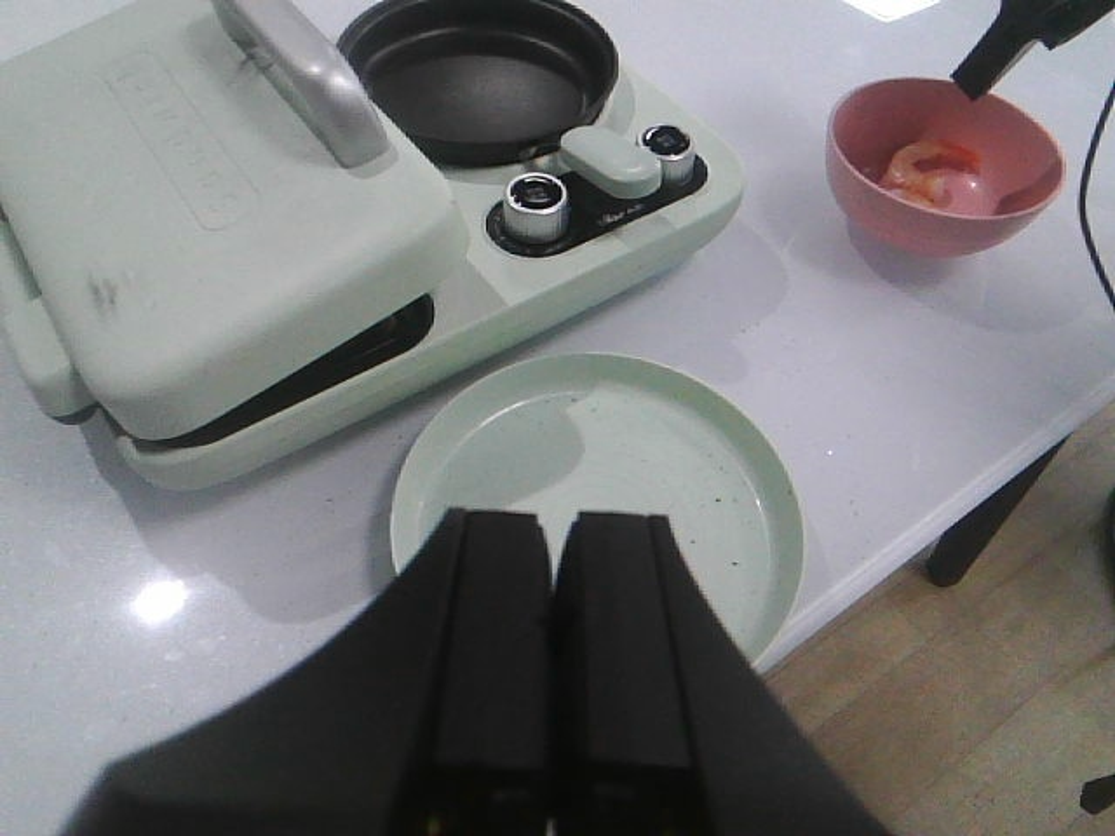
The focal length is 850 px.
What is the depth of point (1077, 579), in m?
1.22
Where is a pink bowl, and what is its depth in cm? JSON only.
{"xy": [880, 117], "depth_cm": 54.5}
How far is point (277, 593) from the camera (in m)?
0.38
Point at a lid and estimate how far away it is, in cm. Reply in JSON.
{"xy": [202, 248], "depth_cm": 35.0}
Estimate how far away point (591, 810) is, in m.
0.07
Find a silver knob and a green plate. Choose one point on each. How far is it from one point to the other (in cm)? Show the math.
Silver knob: pixel (535, 199), depth: about 43.0 cm
Green plate: pixel (554, 436), depth: about 42.6 cm
Gap in the image plane: about 12.0 cm
Depth gap = 43.0 - 42.6 = 0.4 cm
Distance = sqrt(gap in the image plane^2 + depth gap^2) = sqrt(12.0^2 + 0.4^2) = 12.0 cm
